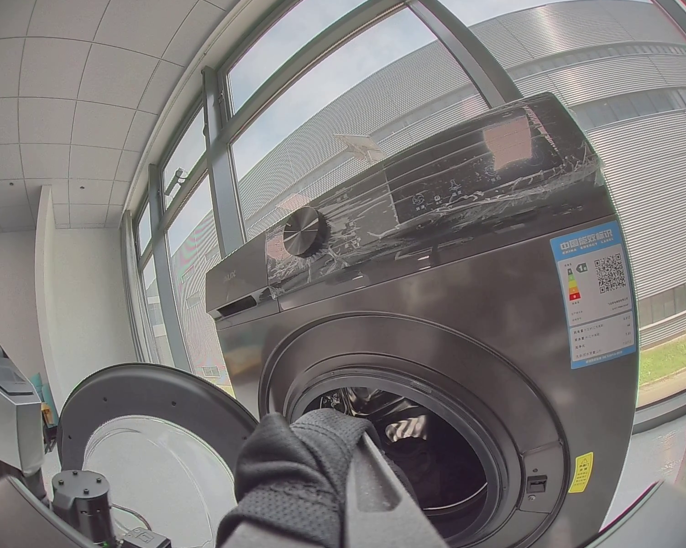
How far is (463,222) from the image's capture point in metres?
0.191

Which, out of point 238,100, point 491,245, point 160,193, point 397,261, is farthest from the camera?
point 160,193

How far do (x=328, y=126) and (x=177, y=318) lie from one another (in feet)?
7.719

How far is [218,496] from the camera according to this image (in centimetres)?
25.5

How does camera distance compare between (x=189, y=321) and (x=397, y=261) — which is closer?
(x=397, y=261)

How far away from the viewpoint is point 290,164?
1.232 metres

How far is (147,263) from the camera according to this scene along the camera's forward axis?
2770 mm

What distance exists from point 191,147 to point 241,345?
240.5 centimetres

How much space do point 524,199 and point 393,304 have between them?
5.92 inches

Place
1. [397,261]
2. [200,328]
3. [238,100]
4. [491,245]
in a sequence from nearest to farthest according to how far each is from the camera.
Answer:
[491,245] < [397,261] < [238,100] < [200,328]

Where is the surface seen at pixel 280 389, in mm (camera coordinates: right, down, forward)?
(-97, 182, 340)

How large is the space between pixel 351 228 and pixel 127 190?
13.148 ft

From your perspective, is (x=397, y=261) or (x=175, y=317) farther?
(x=175, y=317)

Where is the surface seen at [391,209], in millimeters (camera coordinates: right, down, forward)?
(47, -63, 226)

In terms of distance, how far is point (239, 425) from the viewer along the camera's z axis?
31.9 centimetres

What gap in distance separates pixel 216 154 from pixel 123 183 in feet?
7.641

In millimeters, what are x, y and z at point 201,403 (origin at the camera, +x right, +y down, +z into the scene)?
(-227, 205, 308)

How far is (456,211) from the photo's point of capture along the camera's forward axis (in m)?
0.190

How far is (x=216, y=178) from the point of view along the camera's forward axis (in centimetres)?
139.7

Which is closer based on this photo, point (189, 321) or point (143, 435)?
point (143, 435)

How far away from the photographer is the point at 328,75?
1082 millimetres

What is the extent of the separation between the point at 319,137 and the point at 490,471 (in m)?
1.336

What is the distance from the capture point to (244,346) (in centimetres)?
37.5
